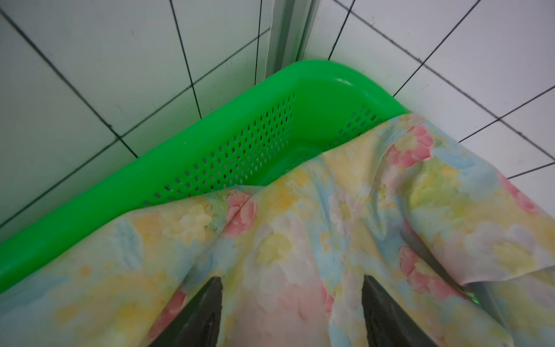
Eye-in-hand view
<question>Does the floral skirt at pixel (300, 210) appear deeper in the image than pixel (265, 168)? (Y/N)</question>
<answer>N</answer>
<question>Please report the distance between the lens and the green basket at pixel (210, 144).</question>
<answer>0.142 m</answer>
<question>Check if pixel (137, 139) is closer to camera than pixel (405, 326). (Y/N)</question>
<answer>N</answer>
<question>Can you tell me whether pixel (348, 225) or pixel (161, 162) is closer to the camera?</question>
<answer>pixel (161, 162)</answer>
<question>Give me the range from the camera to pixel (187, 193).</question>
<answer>0.152 m</answer>
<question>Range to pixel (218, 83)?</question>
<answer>0.207 m</answer>
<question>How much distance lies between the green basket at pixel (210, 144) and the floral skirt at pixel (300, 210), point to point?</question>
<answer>0.079 m</answer>
